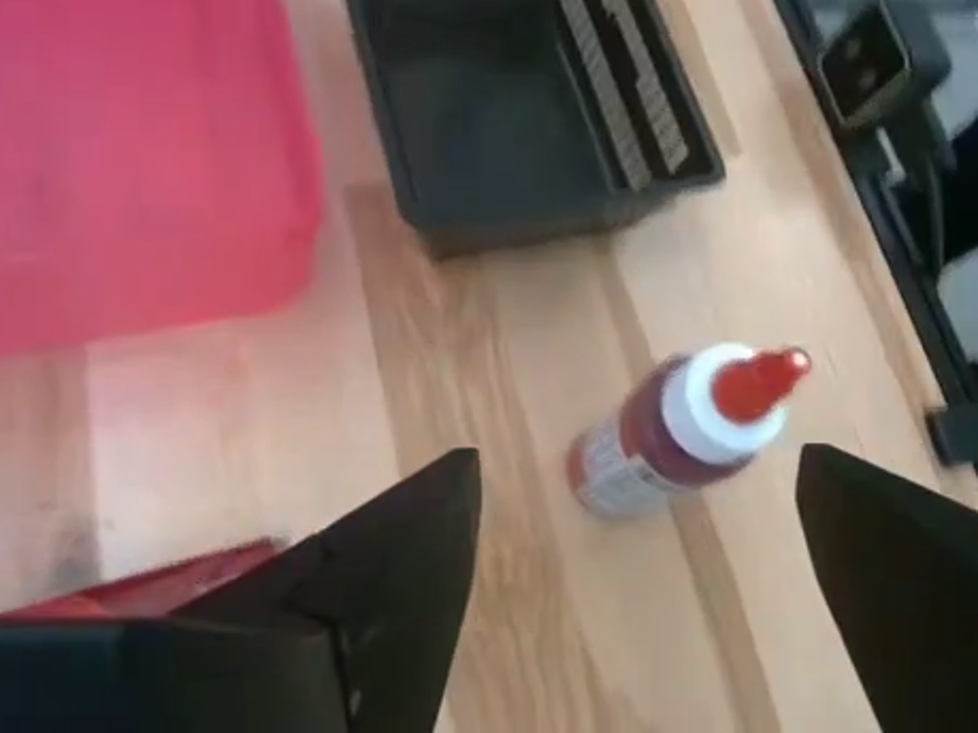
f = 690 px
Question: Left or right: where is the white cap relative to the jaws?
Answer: It's right for the white cap.

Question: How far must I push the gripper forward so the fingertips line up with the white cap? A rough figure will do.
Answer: It's 47 millimetres.

